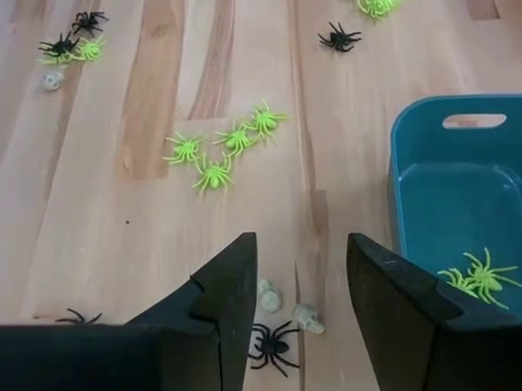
1. If an object at the centre and the glossy black spider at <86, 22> were listed from right to left, would the glossy black spider be listed after or before the centre object? Answer in JSON.
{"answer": "after"}
2. Rotating the image by a half turn, which half holds the teal bin at <489, 193>, right or left? Answer in JSON.
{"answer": "left"}
3. Rotate the picture 90 degrees anticlockwise: which edge, bottom or top, is the glossy black spider now closer to? Answer in JSON.
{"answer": "bottom"}
